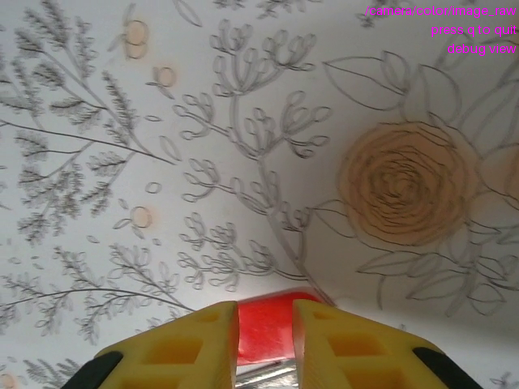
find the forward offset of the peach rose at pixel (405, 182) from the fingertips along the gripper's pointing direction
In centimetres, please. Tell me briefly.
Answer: Close to 1.9 cm.
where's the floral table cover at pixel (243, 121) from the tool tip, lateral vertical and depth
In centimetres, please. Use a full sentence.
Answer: Move the gripper 0.7 cm left, 4.8 cm up and 4.0 cm forward.
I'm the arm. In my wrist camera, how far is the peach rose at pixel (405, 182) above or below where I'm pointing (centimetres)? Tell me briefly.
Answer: I'd say 3.4 cm up.
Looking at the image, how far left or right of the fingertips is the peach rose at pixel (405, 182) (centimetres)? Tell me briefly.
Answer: 4.3 cm right, more or less.
